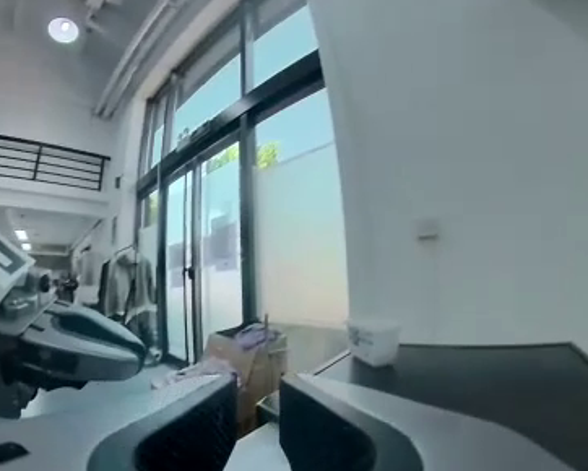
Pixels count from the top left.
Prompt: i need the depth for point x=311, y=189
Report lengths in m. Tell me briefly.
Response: Somewhere near 1.853 meters.

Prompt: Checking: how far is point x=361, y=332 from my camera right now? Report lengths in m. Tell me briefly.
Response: Approximately 0.576 meters.

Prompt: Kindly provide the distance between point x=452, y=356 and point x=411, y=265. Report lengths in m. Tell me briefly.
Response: Straight line: 0.563 meters.

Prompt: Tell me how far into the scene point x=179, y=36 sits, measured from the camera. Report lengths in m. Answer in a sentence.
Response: The depth is 3.202 meters.

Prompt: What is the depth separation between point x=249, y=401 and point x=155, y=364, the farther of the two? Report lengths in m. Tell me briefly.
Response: Looks like 1.436 meters.

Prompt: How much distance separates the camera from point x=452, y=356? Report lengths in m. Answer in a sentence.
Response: That's 0.533 meters.

